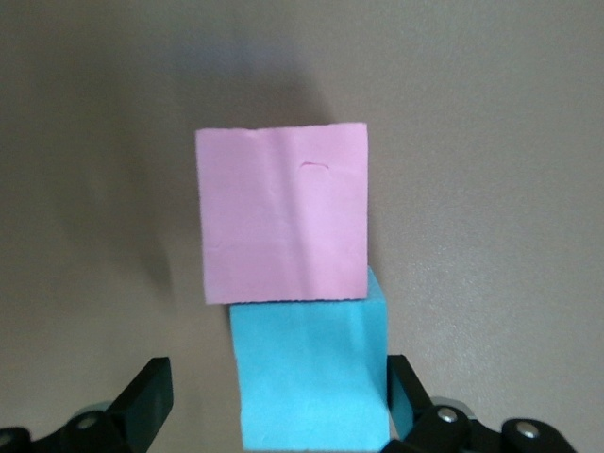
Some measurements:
> To put the pink block at pixel (284, 189) at the bright blue block at pixel (311, 358), which way in the frame must it move? Answer with up or down.
Down
> are your jaws right of the bright blue block at pixel (311, 358)? Reply YES or NO.
NO
